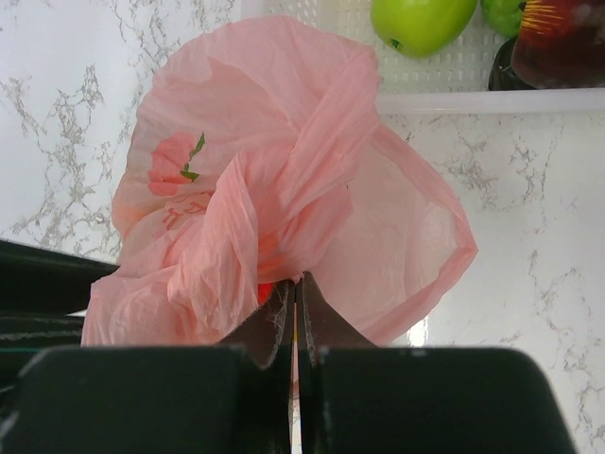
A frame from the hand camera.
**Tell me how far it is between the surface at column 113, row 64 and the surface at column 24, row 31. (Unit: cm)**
about 14.1 centimetres

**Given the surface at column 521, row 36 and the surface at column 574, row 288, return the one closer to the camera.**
the surface at column 521, row 36

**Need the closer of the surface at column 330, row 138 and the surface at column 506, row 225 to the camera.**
the surface at column 330, row 138

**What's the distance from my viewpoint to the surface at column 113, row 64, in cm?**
about 41.5 centimetres

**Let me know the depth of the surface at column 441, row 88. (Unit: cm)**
about 33.2 centimetres

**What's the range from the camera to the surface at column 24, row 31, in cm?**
about 44.7 centimetres

